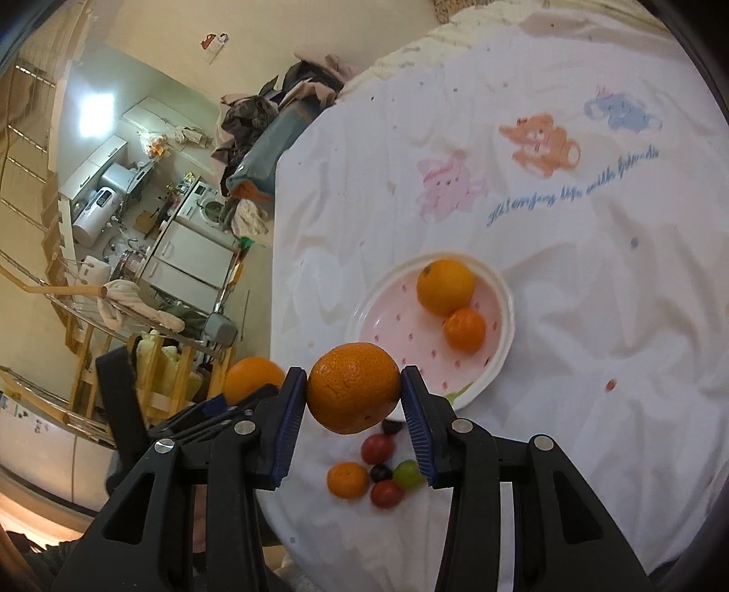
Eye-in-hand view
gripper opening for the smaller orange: 4.2 centimeters
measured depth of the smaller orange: 10.7 centimeters
